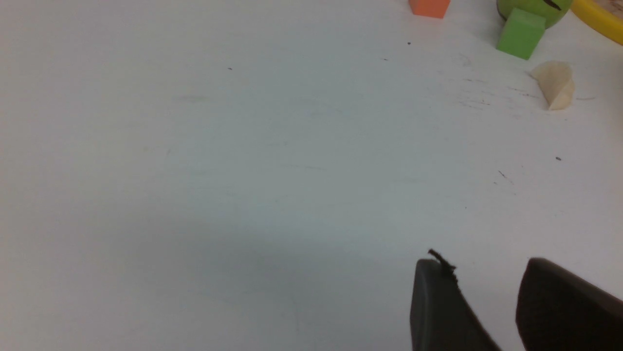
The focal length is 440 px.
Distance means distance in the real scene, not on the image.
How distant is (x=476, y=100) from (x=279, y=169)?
0.209 metres

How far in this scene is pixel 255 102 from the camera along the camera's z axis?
33.5cm

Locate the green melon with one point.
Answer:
[530,8]

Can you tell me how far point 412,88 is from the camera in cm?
39.0

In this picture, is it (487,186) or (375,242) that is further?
(487,186)

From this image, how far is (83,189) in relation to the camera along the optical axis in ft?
0.819

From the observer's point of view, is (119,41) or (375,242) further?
(119,41)

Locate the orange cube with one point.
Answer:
(429,6)

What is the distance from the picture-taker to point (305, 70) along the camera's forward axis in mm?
381

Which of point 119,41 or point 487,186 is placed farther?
point 119,41

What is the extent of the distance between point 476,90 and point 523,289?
12.82 inches

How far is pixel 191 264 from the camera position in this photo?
0.746 ft

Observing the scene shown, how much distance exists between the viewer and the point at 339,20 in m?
0.460

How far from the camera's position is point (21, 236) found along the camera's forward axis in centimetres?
22.2

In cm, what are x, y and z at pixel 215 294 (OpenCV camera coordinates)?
(-4.9, 5.6, 21.8)

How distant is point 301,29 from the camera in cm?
43.1

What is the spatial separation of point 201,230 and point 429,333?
0.604ft

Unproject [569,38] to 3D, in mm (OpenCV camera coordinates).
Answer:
(310, -173, 536)

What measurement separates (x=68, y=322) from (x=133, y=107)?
15.9 cm
